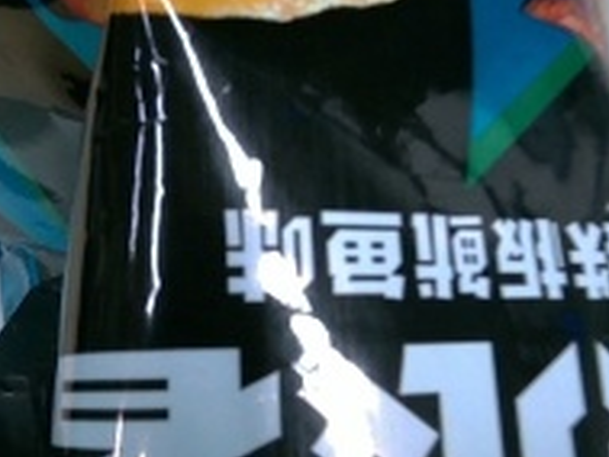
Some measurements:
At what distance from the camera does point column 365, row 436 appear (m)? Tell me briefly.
0.061 m, roughly.
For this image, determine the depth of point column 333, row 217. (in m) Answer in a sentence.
The depth is 0.062 m.
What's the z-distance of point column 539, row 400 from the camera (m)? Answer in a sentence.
The depth is 0.066 m.
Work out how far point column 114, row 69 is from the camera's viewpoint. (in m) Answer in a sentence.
The depth is 0.060 m.
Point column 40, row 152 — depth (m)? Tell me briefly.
Looks like 0.082 m.
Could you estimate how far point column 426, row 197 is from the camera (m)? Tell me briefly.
Close to 0.066 m.
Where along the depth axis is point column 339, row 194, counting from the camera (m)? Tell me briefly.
Estimated at 0.063 m.
